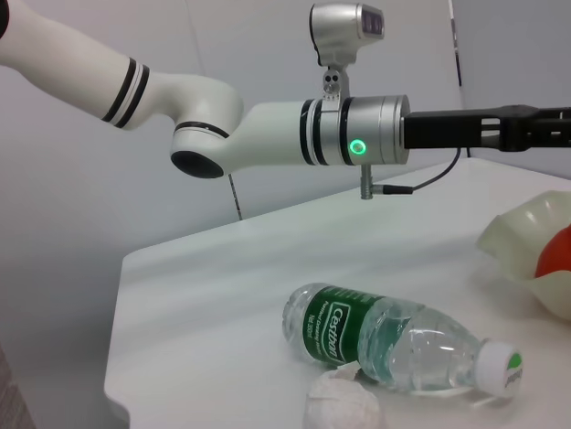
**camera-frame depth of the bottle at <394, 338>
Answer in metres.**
It's 0.370 m away.

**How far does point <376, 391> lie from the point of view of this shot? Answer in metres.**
0.398 m or so.

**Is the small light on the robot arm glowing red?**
No, it's green.

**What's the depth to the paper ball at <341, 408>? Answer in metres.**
The camera is 0.323 m from the paper ball at <341, 408>.

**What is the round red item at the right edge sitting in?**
It is sitting in a pale bowl-like dish with a wavy rim.

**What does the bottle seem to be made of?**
It seems to be made of clear plastic.

